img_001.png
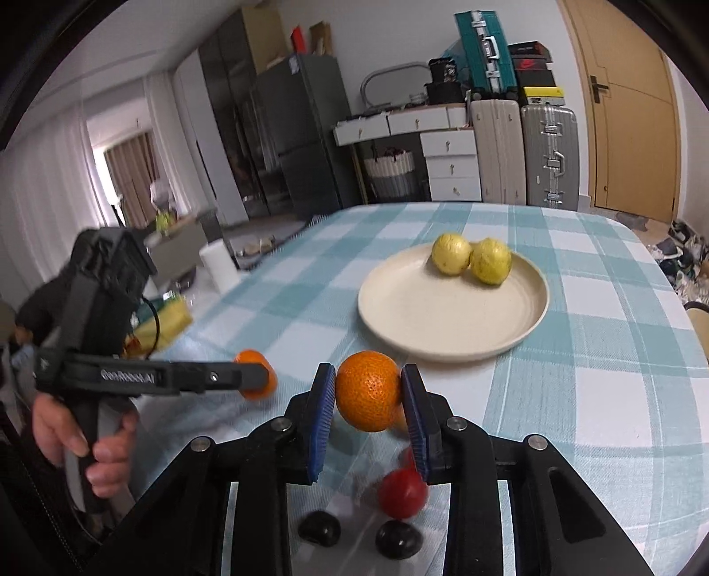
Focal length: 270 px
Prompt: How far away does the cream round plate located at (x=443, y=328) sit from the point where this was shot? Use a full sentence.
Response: The camera sees the cream round plate located at (x=443, y=328) at a depth of 25.1 cm.

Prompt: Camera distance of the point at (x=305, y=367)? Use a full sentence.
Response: The distance between the camera and the point at (x=305, y=367) comes out to 25.3 cm.

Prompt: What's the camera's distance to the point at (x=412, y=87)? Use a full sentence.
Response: The z-distance from the camera to the point at (x=412, y=87) is 150.9 cm.

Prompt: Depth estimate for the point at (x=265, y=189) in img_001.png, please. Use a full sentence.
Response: From where the picture was taken, the point at (x=265, y=189) in img_001.png is about 239.1 cm away.

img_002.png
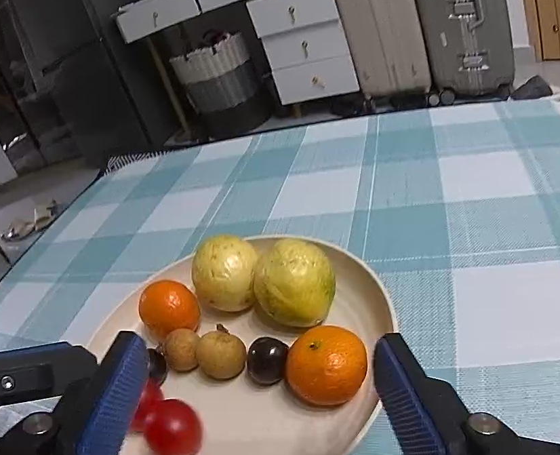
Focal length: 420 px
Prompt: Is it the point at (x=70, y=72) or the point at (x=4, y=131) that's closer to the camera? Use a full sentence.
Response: Weighing the point at (x=70, y=72) against the point at (x=4, y=131) for camera distance, the nearer is the point at (x=70, y=72).

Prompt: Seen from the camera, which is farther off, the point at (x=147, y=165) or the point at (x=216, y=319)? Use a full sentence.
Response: Depth comparison of the point at (x=147, y=165) and the point at (x=216, y=319): the farther is the point at (x=147, y=165).

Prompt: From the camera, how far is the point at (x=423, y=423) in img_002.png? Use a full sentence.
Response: The range from the camera to the point at (x=423, y=423) in img_002.png is 8.0 cm.

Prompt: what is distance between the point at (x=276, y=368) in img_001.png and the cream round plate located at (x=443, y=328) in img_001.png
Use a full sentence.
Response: Between the point at (x=276, y=368) in img_001.png and the cream round plate located at (x=443, y=328) in img_001.png, the distance is 16.9 cm.

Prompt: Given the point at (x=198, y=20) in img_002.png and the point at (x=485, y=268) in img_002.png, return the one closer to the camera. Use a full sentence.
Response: Comparing how far the point at (x=198, y=20) in img_002.png and the point at (x=485, y=268) in img_002.png are from the camera, the nearer is the point at (x=485, y=268) in img_002.png.

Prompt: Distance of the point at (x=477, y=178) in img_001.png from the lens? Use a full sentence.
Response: Along the camera's viewing axis, the point at (x=477, y=178) in img_001.png is 145.8 cm out.

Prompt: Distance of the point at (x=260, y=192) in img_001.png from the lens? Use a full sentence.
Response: From the lens, the point at (x=260, y=192) in img_001.png is about 244.0 cm away.

